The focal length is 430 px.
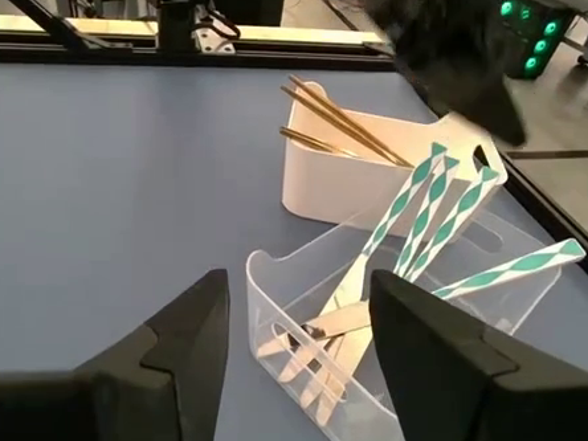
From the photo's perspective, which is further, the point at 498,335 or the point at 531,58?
the point at 531,58

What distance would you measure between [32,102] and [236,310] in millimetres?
393

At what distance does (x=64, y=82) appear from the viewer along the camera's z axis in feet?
1.81

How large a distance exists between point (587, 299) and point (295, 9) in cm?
340.1

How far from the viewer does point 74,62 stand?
0.60m

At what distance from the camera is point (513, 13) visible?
123.39 inches

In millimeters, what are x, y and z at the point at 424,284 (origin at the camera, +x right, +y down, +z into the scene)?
(112, 55, 381)

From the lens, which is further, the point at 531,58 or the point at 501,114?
the point at 531,58

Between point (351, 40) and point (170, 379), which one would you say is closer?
point (170, 379)

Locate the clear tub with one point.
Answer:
[278,299]

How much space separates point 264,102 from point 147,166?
21.6 centimetres

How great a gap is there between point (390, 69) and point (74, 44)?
19.41 inches

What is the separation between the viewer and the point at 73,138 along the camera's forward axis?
460 mm

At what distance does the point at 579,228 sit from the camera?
1.503 ft

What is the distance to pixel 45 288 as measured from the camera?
0.31 m

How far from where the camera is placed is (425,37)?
0.26 metres

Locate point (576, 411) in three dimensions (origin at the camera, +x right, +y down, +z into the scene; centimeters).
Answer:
(3.0, 2.0, 4.8)

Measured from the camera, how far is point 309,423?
0.27 m
